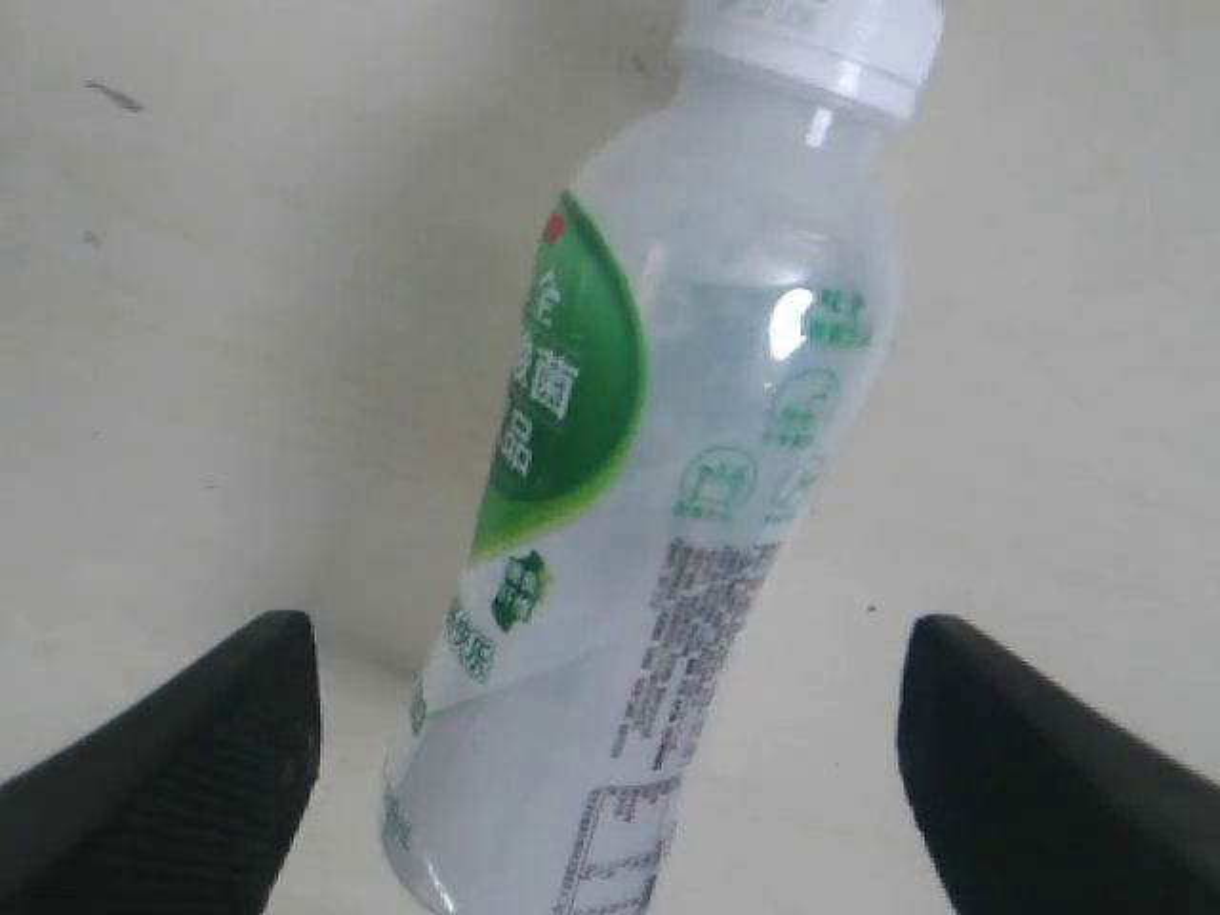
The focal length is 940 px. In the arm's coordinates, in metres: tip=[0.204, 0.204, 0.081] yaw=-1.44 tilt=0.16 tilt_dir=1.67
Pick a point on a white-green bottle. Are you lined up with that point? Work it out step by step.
White-green bottle: at (708, 477)
Spot straight below the gripper: (647, 558)
Gap right in the image ≈ 0.009 m
Gap up in the image ≈ 0.014 m
Image right, in the arm's axes = (cos(yaw), sin(yaw)) = (cos(-1.44), sin(-1.44)) = (0.130, -0.991)
Image up, in the arm's axes = (-sin(yaw), cos(yaw)) = (0.991, 0.130)
Move = gap right × image right + gap up × image up = 0.009 × (0.130, -0.991) + 0.014 × (0.991, 0.130) = (0.015, -0.007) m
Target = tip + move = (0.204, 0.204) + (0.015, -0.007) = (0.219, 0.197) m
Length of the move = √(0.015² + (-0.007)²) = 0.017 m
Lined up (within 0.02 m)? 0.017 < 0.02, so yes
